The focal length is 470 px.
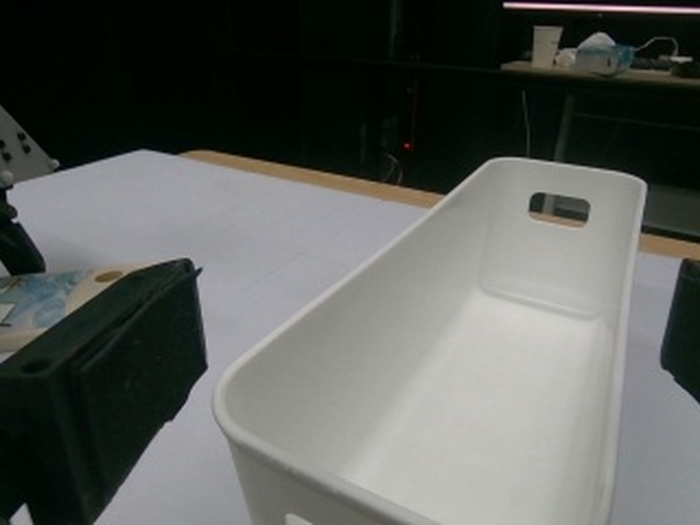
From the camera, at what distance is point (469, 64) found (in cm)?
165.2

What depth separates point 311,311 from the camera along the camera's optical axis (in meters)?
0.163

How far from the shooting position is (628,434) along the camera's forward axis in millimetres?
227

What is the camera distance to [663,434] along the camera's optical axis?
0.737ft

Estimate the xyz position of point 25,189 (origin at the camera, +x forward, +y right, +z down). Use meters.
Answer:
(0.558, -0.363, -0.082)

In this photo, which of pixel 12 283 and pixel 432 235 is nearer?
pixel 432 235

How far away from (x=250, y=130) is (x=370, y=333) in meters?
1.554

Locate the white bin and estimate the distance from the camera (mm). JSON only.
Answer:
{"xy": [477, 362], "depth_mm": 276}

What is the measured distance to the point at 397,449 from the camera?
0.222 metres

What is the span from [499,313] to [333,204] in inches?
9.61

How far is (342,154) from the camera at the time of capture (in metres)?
1.703

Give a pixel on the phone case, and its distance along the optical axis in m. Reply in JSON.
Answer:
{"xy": [5, 300], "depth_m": 0.325}

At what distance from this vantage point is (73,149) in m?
1.270

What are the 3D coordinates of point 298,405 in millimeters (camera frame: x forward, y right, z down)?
(171, -18, 51)

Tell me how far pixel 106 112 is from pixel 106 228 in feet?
3.370

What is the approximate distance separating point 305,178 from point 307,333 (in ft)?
1.659

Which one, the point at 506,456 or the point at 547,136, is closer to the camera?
the point at 506,456

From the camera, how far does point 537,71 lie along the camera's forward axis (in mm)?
1102
